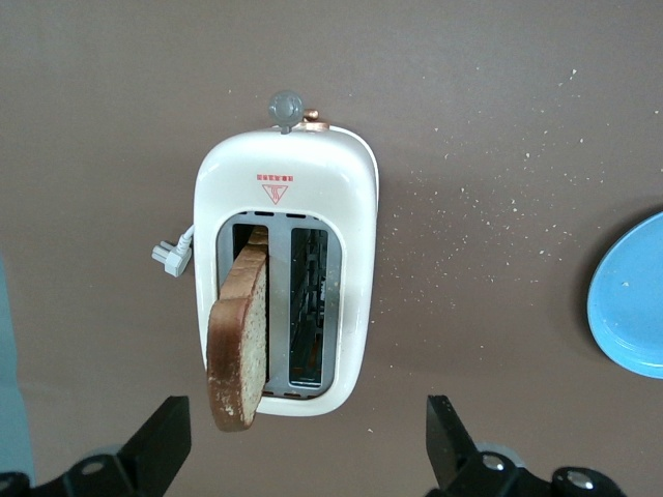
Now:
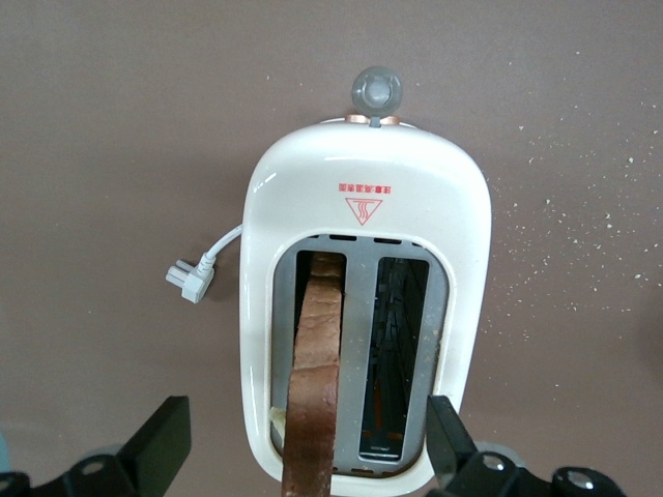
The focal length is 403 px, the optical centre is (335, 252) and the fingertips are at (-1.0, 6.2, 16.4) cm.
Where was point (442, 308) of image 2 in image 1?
[339, 265]
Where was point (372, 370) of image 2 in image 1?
[309, 324]
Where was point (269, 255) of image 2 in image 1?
[211, 226]
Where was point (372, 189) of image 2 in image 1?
[280, 178]
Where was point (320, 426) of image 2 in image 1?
[230, 333]
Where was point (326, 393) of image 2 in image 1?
[236, 313]
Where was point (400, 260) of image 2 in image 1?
[309, 231]
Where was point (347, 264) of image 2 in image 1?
[269, 233]
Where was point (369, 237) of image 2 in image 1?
[282, 213]
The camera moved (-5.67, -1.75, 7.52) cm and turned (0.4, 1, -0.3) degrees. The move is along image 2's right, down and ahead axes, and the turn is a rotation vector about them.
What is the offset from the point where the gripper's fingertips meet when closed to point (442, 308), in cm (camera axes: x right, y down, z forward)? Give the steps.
Match in image 1: (339, 265)
Lens distortion: small
Corrected for the turn = (339, 265) rotated by (-0.4, -1, 0.3) degrees = (332, 268)
Shift in x = 332 - 442 = -110 px
Pixels from centre = 332 - 335 = -3 px
Depth = (focal length * move right - pixels from centre * move ahead) / shift = (403 * (-5.67) - (-3) * 7.52) / (-110) = (-2285.01 - (-22.56)) / (-110) = -2262.45 / (-110) = 20.6 cm
Right of the camera = (x - centre x) * depth / focal length = (442 - 335) * 20.6 / 403 = 5.5 cm
Down from the camera = (y - centre y) * depth / focal length = (308 - 252) * 20.6 / 403 = 2.9 cm
From the fingertips = (right, down, depth) - fingertips = (5.5, 2.9, 20.6) - (-1.0, 6.2, 16.4) = (6.5, -3.3, 4.2) cm
Is that point where the fingertips would close? no
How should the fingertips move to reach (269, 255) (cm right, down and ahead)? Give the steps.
Match in image 1: (211, 226)
Lens distortion: small
Corrected for the turn = (211, 226) rotated by (-0.4, -1, 0.3) degrees = (203, 228)
Shift in x = 203 - 269 = -66 px
Pixels from centre = 203 - 335 = -132 px
Depth = (focal length * move right - pixels from centre * move ahead) / shift = (403 * (-5.67) - (-132) * 7.52) / (-66) = (-2285.01 - (-992.64)) / (-66) = -1292.37 / (-66) = 19.6 cm
Right of the camera = (x - centre x) * depth / focal length = (269 - 335) * 19.6 / 403 = -3.2 cm
Down from the camera = (y - centre y) * depth / focal length = (255 - 252) * 19.6 / 403 = 0.1 cm
From the fingertips = (right, down, depth) - fingertips = (-3.2, 0.1, 19.6) - (-1.0, 6.2, 16.4) = (-2.2, -6.1, 3.2) cm
Is that point where the fingertips would close? no
